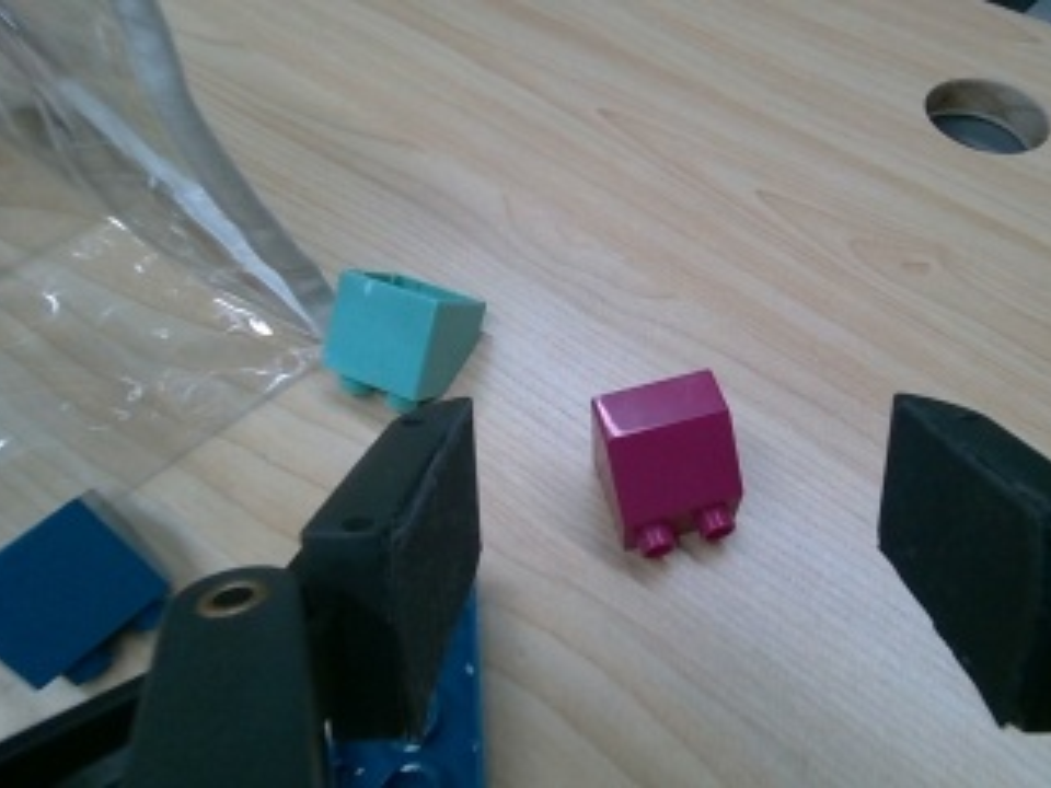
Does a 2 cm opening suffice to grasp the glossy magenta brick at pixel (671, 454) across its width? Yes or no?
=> no
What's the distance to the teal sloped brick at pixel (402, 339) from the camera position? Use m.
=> Roughly 0.195 m.
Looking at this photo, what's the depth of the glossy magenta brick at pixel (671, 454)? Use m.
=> About 0.172 m from the camera.
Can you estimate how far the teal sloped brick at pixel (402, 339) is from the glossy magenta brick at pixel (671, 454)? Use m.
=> Approximately 0.081 m.
